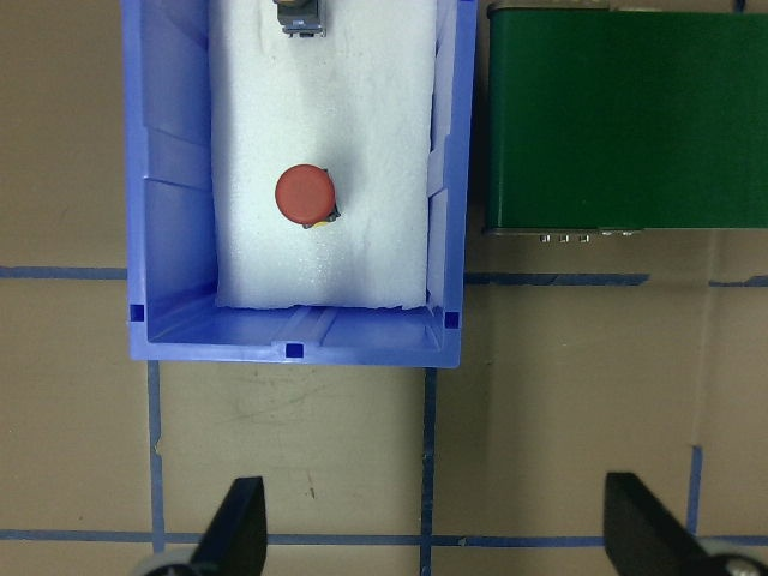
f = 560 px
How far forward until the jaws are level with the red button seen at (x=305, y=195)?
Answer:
202 millimetres
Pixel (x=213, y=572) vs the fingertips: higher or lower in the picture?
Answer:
lower
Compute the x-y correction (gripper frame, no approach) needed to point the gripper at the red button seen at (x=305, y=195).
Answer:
66 millimetres to the left, then 95 millimetres up
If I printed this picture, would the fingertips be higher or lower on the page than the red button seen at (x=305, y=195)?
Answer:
lower
